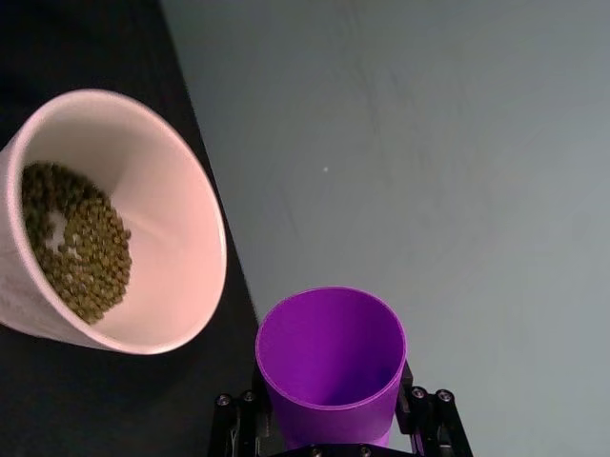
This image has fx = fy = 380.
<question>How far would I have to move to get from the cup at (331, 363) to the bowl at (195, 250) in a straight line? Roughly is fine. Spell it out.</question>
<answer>Five inches</answer>
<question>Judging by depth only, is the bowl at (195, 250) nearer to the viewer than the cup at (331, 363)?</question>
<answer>No</answer>
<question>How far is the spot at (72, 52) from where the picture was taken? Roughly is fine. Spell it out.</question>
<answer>Eleven inches</answer>
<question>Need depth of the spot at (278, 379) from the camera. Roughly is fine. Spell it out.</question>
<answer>Six inches</answer>
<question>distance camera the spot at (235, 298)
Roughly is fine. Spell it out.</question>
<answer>Fifteen inches</answer>
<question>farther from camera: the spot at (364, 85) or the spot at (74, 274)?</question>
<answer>The spot at (364, 85)</answer>
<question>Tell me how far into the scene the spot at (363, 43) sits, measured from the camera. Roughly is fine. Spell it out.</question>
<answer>Twenty-four inches</answer>
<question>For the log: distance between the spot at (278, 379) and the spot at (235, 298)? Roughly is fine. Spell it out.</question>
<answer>Nine inches</answer>
